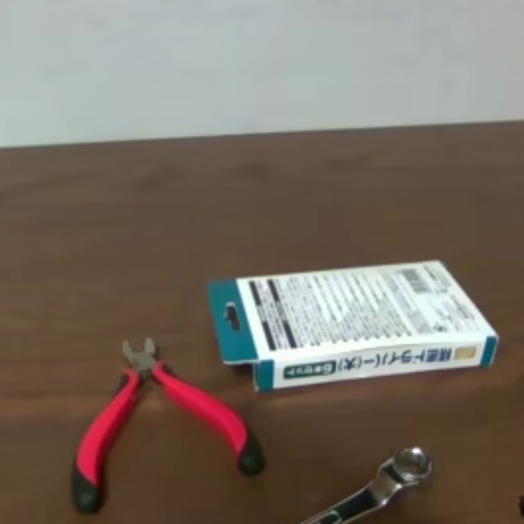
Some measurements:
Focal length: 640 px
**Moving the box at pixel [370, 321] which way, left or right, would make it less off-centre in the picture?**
left

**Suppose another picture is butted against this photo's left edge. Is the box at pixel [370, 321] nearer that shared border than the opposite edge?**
no

